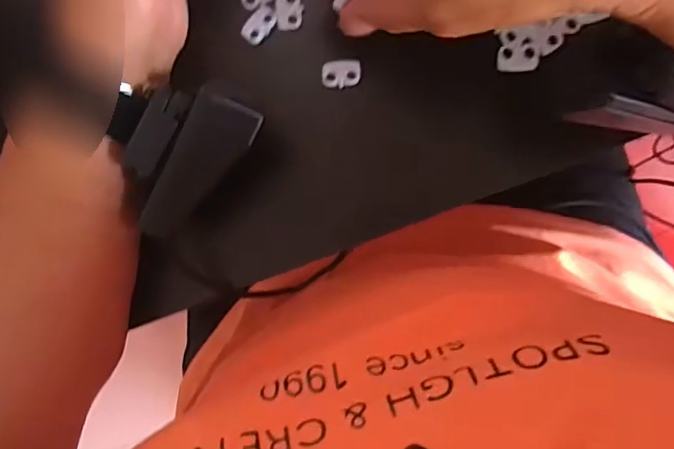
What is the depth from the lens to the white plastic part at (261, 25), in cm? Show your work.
Opposite edges: (272, 7), (245, 40)
True size across the view ≈ 2.1 cm
Apparent size = √((272 - 245)² + (40 - 7)²) = 43 px
Focal length ≈ 560 px
Distance = focal length × true size / apparent size = 560 × 2.1 / 43 = 27.3 cm
